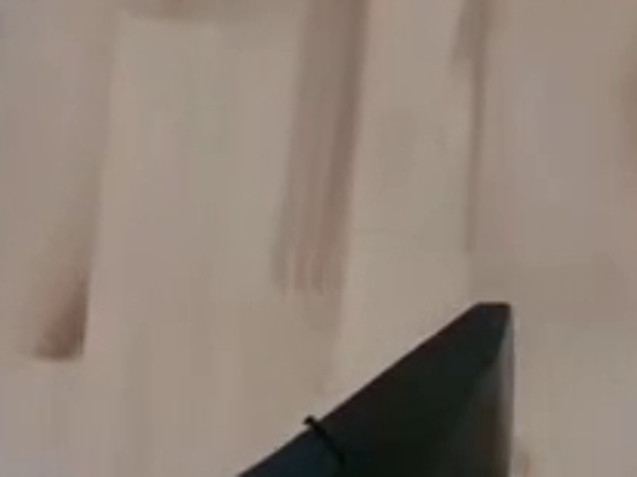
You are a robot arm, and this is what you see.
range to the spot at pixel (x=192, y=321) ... 40 centimeters
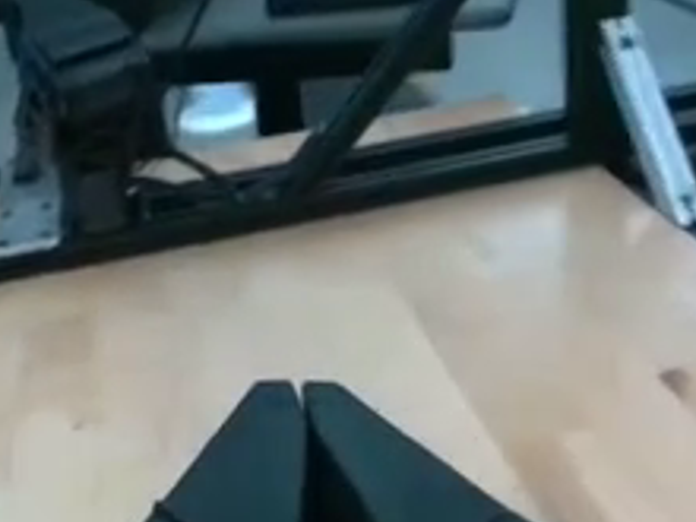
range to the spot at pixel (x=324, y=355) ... 58 centimeters
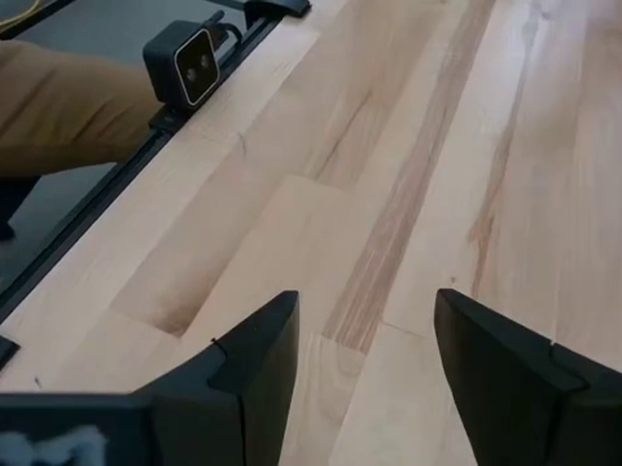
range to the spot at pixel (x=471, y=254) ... 26 centimeters
